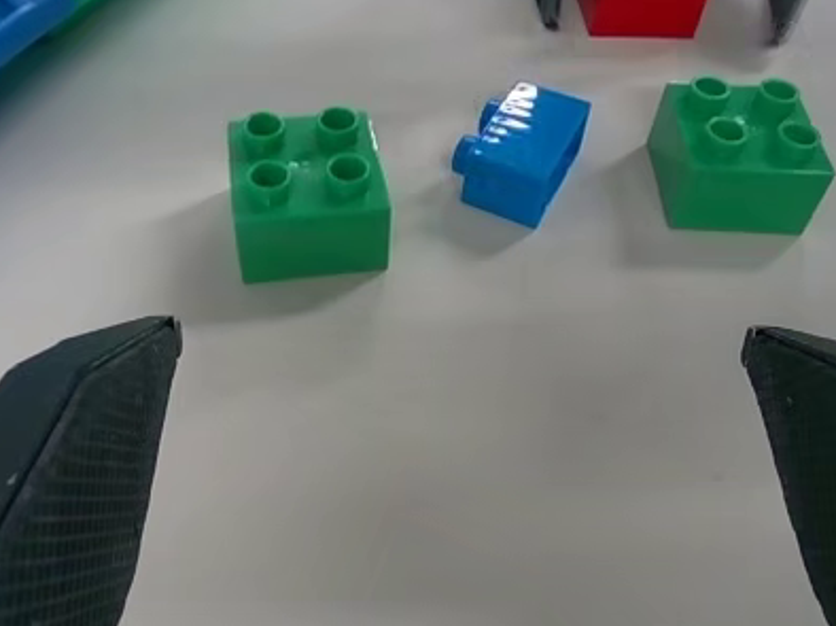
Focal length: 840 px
<question>how far away is the blue block seen at column 516, row 162 from the camera in this shot</question>
<answer>roughly 188 mm</answer>
<question>How far should the jaws open to grab the blue block seen at column 516, row 162?</question>
<answer>roughly 22 mm</answer>
